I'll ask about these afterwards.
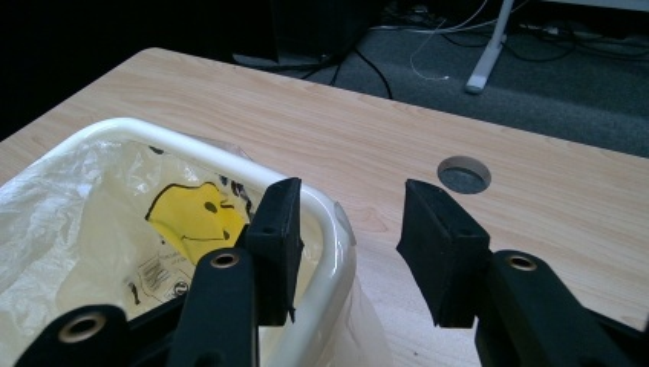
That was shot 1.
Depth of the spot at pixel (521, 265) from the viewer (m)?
It's 0.069 m away.

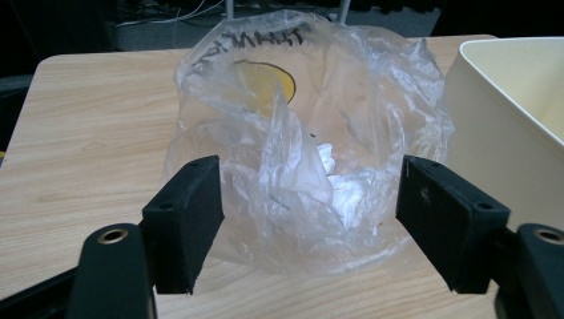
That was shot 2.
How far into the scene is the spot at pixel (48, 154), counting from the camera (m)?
0.286 m from the camera.

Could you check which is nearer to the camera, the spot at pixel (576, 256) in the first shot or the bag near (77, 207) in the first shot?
It looks like the bag near (77, 207) in the first shot is nearer.

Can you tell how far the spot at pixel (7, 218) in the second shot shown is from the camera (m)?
I'd say 0.241 m.

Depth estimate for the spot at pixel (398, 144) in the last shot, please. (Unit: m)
The spot at pixel (398, 144) in the last shot sits about 0.180 m away.

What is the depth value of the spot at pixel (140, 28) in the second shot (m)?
It's 1.631 m away.

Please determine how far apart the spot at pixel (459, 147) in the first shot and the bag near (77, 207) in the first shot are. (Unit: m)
Looks like 0.325 m.

